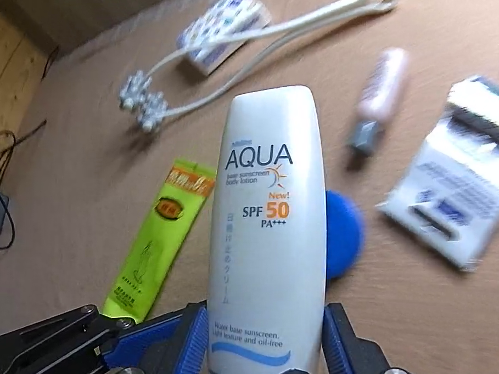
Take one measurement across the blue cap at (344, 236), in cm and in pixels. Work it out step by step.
Real size: about 4.1 cm
Edge pixels: (344, 195), (344, 272)
Size in pixels = 272 - 195 = 77 px
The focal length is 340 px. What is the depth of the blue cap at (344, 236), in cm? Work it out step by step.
Distance from the camera = focal length * real size / size in pixels = 340 * 4.1 / 77 = 18.1 cm
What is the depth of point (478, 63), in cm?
16.9
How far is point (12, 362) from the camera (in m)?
0.110
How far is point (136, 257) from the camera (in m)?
0.239
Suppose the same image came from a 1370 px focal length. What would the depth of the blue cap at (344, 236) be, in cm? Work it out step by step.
Distance from the camera = focal length * real size / size in pixels = 1370 * 4.1 / 77 = 72.9 cm
